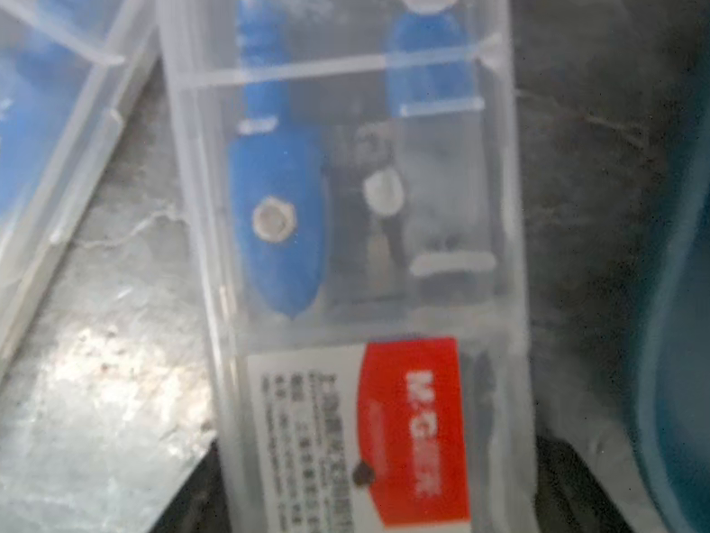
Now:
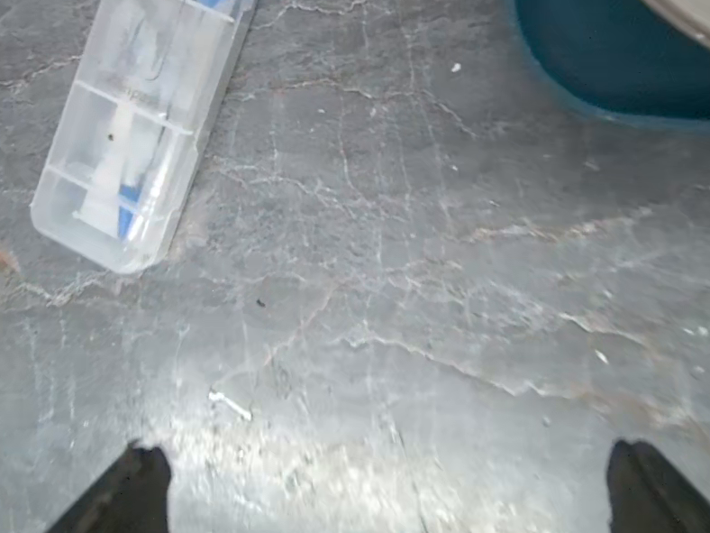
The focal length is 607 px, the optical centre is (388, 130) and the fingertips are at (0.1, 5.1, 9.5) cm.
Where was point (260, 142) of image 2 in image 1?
[81, 460]
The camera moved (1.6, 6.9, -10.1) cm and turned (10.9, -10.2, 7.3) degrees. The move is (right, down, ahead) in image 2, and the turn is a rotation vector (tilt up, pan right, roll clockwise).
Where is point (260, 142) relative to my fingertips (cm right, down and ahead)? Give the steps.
In image 1: (81, 460)
Lens distortion: small
Corrected for the turn = (81, 460) rotated by (-10.9, 10.2, -7.3) degrees = (229, 632)
Shift in y = 632 - 142 = 490 px
Pixels from centre = 632 - 130 = 502 px
Depth = (focal length · move down - pixels from centre · move ahead) / shift = (607 · 6.9 - 502 · (-10.1)) / 490 = (4188.3 - (-5070.2)) / 490 = 9258.5 / 490 = 18.9 cm
Right of the camera = (x - centre x) · depth / focal length = (260 - 388) · 18.9 / 607 = -4.0 cm
Down from the camera = (y - centre y) · depth / focal length = (142 - 130) · 18.9 / 607 = 0.4 cm
From the fingertips = (right, down, depth) - fingertips = (-4.0, 0.4, 18.9) - (0.1, 5.1, 9.5) = (-4.1, -4.7, 9.4) cm
If I closed now, would that point be between the fingertips? no
